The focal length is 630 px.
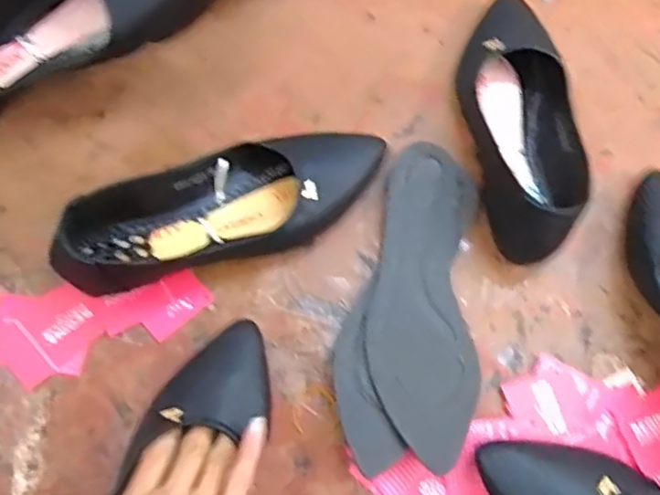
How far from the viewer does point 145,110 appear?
22.00 inches

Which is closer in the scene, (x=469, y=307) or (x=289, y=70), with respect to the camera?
(x=469, y=307)

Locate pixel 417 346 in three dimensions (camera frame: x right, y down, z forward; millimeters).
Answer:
(66, 75, 474)

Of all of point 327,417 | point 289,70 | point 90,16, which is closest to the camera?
point 327,417

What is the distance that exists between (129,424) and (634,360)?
0.384m

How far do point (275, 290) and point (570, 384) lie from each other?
236 mm

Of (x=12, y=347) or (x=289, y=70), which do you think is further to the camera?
(x=289, y=70)

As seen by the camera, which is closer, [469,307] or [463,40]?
[469,307]

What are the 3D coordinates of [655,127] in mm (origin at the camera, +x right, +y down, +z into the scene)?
(295, -109, 570)

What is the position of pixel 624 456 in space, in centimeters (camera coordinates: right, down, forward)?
(21.3, 15.1, 45.4)

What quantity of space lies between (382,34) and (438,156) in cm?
14.8

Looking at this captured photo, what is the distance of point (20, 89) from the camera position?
1.744 feet

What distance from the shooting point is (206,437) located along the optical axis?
412 millimetres

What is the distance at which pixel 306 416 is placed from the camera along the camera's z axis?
1.505ft

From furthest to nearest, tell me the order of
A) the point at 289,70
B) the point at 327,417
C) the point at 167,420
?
the point at 289,70 → the point at 327,417 → the point at 167,420

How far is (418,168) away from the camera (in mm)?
519

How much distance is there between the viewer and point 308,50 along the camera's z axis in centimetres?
58.4

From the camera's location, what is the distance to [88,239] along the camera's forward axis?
0.480m

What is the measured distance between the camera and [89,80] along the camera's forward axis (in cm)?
55.8

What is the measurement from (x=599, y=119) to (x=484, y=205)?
139 mm

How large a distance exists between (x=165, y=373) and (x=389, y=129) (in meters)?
0.285

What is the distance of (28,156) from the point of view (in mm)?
528

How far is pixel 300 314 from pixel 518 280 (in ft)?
0.582
